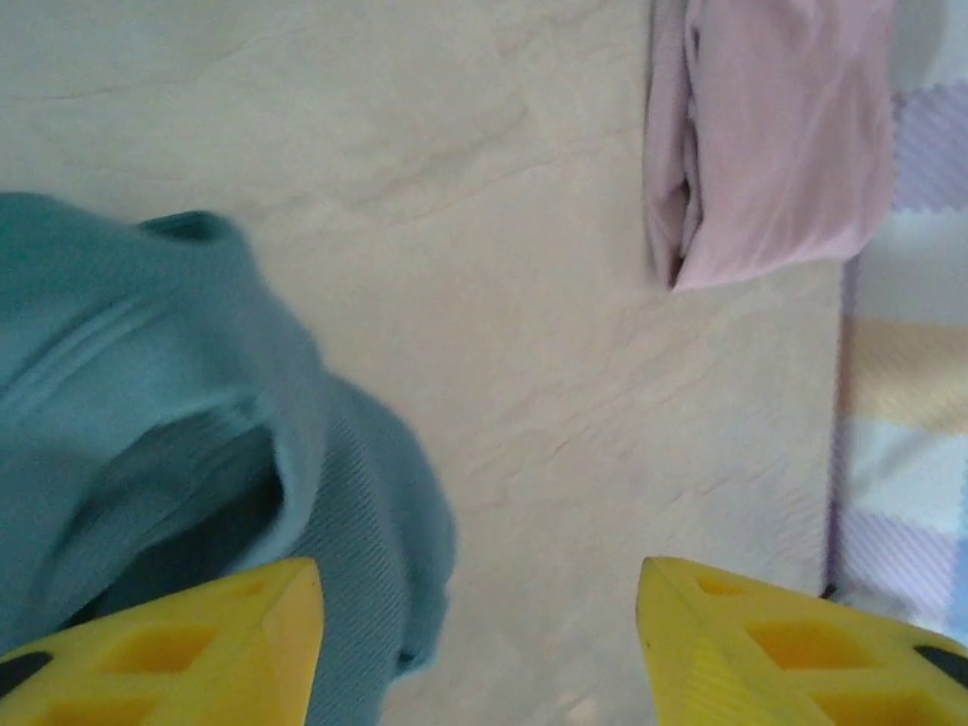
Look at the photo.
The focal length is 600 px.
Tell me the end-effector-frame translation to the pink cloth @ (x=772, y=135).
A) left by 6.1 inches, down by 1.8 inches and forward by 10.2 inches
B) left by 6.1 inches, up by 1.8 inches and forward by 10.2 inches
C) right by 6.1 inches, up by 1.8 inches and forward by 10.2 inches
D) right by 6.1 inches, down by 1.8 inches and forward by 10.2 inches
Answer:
C) right by 6.1 inches, up by 1.8 inches and forward by 10.2 inches
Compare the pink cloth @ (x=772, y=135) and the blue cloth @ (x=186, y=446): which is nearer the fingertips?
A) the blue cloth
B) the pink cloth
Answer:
A) the blue cloth
